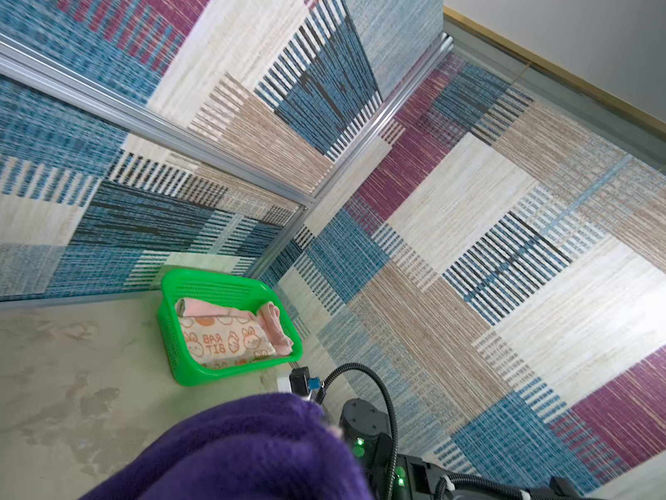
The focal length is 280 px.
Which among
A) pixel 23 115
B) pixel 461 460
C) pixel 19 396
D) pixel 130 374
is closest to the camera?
pixel 23 115

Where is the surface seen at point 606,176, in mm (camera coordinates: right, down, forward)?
(580, -149, 646)

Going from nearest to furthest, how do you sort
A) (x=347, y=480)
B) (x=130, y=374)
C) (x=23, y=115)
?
(x=347, y=480) < (x=23, y=115) < (x=130, y=374)

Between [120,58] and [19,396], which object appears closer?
[120,58]

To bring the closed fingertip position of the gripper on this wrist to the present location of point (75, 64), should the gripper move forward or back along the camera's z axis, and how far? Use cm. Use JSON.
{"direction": "forward", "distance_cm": 21.4}

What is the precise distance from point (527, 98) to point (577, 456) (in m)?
0.752

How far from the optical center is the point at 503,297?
713mm

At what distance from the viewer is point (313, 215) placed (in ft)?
3.037

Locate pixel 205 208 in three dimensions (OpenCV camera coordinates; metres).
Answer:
(-0.304, -0.093, 0.634)

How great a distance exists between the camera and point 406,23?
0.639m

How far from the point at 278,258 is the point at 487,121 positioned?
71.3 cm

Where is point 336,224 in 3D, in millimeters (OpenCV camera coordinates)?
(5, -78, 892)

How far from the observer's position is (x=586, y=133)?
660 millimetres

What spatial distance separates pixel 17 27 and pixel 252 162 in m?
0.399

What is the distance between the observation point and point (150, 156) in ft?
1.502

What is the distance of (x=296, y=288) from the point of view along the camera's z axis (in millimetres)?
940

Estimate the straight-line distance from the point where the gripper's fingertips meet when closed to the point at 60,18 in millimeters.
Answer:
443

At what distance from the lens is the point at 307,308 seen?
92.0 centimetres

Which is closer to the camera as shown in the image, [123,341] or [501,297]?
[123,341]

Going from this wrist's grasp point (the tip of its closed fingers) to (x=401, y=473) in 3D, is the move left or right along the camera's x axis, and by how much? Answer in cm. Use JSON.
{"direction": "right", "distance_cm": 10.3}

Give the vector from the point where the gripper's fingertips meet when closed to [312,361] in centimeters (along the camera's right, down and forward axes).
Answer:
(-6.3, 28.5, 81.0)

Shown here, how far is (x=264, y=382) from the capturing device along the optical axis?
74.1cm

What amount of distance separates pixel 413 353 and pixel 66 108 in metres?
0.844

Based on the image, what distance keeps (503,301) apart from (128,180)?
0.839 metres

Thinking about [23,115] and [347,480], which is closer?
[347,480]

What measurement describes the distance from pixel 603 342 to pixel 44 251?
1093 mm

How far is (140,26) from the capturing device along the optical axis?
0.324 metres
